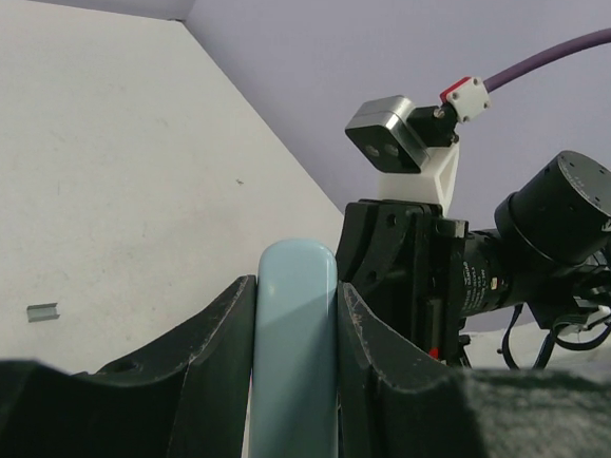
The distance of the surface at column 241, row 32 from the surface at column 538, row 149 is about 0.588 meters.
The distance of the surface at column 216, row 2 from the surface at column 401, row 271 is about 0.812 meters.
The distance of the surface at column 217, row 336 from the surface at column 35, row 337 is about 0.348 meters.
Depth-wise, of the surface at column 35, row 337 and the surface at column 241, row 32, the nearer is the surface at column 35, row 337.
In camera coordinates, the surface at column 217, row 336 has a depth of 0.092 meters.
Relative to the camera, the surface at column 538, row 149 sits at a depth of 0.637 meters.
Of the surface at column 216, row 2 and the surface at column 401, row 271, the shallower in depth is the surface at column 401, row 271.
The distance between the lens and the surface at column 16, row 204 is 0.417 meters.
